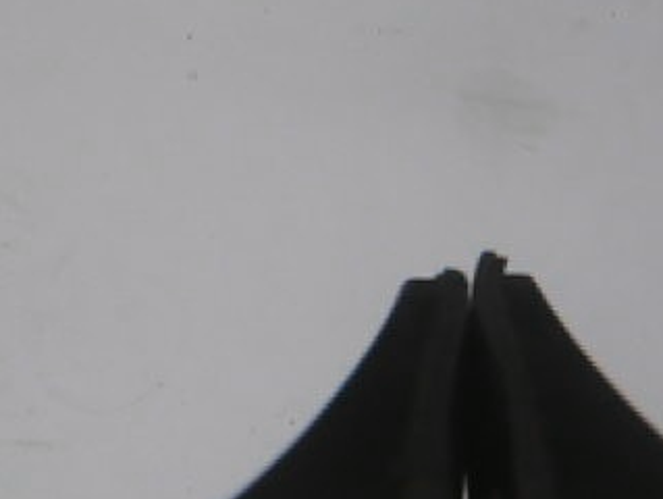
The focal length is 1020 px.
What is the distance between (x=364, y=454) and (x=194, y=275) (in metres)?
0.292

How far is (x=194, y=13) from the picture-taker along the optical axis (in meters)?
0.425

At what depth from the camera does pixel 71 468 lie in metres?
0.342

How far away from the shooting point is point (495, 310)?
4.38 inches

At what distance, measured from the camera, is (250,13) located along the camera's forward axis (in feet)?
1.392

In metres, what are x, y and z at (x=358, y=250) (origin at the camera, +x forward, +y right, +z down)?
(0.375, 0.010, 0.000)

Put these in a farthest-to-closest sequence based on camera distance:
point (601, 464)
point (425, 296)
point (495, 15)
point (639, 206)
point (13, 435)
1. point (495, 15)
2. point (639, 206)
3. point (13, 435)
4. point (425, 296)
5. point (601, 464)

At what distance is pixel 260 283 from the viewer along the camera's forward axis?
0.369 m

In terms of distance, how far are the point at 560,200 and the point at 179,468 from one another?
162 millimetres

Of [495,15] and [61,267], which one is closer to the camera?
[61,267]

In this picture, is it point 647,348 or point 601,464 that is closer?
point 601,464

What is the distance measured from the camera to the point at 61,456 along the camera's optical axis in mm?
345

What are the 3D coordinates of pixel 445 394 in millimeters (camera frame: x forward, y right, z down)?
(95, 11, 13)

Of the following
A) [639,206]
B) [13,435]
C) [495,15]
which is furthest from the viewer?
[495,15]

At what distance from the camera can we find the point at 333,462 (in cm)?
8.3

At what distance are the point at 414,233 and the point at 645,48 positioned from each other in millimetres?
133

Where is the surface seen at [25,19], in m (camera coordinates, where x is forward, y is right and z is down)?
(0.425, -0.123, -0.093)

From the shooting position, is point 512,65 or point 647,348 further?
point 512,65

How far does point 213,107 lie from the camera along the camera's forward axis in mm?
404

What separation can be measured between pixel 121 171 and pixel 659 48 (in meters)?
0.223

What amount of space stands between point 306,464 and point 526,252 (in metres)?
0.299

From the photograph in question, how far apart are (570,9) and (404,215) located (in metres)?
0.125

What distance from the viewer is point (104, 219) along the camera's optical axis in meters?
0.382
